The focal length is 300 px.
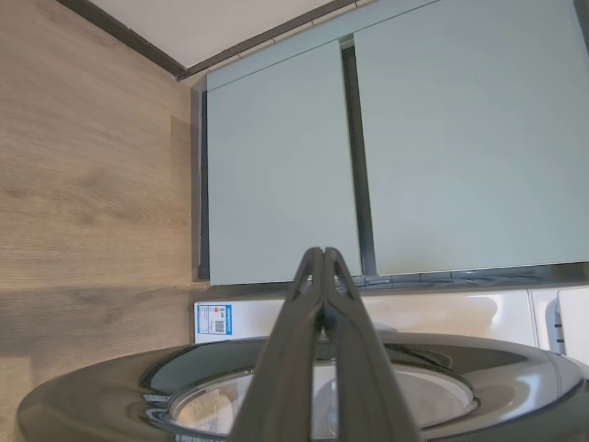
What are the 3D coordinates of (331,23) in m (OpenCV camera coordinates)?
(0.078, -0.423, 0.625)

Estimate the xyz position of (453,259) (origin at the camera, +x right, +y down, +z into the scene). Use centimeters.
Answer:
(25.2, 6.3, 46.1)

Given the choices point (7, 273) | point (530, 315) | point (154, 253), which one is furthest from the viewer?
point (154, 253)

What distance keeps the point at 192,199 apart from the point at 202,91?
313 mm

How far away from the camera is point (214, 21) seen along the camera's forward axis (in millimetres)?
702

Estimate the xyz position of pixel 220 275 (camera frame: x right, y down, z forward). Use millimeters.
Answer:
(-167, 126, 716)

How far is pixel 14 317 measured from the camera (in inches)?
19.49

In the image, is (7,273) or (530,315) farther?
(7,273)

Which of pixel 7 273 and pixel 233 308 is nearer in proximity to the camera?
pixel 7 273

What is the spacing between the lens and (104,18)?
2.256 ft

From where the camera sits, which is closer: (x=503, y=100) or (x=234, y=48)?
(x=503, y=100)

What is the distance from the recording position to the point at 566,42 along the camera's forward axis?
0.396m

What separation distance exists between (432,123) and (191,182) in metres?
0.638

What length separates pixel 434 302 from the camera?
47.4 centimetres

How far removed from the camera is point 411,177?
1.658 ft

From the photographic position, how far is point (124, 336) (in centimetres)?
62.7

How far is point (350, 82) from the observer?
1.936 ft

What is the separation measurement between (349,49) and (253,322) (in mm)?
599

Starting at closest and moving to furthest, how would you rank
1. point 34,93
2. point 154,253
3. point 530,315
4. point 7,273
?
point 530,315 < point 7,273 < point 34,93 < point 154,253

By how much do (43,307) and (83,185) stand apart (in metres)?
0.233

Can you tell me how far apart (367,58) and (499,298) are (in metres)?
0.489

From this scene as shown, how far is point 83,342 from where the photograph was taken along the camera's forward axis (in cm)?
56.7

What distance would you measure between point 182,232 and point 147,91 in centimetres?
36.9
